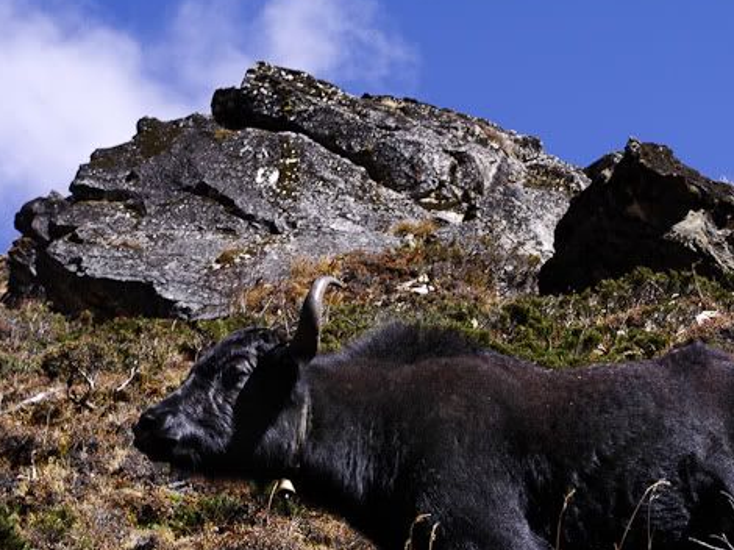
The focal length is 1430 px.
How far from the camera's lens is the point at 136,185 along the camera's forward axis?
27.2 m

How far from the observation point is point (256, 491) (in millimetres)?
10166

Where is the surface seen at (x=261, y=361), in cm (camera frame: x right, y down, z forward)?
(-69, 56, 933)

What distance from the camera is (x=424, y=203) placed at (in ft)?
90.0

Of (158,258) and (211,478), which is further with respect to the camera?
(158,258)

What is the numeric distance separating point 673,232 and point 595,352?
213 inches

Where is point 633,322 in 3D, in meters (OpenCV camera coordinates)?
(3.19, 0.57, 17.23)

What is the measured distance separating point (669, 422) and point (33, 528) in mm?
5101

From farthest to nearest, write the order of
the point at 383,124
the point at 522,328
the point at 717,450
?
the point at 383,124 → the point at 522,328 → the point at 717,450

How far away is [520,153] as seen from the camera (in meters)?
30.5

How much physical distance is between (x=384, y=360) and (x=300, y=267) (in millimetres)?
14149

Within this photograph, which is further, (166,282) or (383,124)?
(383,124)

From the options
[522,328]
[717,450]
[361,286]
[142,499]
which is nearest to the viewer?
[717,450]

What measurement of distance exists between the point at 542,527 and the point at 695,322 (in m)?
8.79

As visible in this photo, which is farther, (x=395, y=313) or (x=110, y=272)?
(x=110, y=272)

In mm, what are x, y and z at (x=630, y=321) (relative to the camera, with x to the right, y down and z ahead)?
(3165, 553, 17293)

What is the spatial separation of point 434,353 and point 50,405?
578 cm

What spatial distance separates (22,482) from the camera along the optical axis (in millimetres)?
11885

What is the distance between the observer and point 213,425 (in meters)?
9.14

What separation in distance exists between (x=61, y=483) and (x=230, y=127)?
1852cm

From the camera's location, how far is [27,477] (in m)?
12.1

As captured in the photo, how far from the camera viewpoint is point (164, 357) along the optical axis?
16127 mm

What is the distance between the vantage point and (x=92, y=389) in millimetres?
14598
